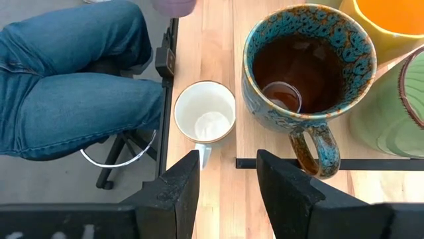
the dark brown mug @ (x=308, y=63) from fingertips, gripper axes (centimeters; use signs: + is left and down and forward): [-9, -3, 13]
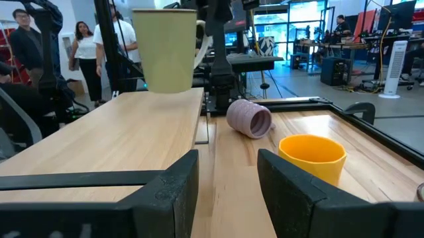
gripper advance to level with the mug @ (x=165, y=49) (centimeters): 21
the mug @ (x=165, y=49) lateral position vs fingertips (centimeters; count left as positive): 7
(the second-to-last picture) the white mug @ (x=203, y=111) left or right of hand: left
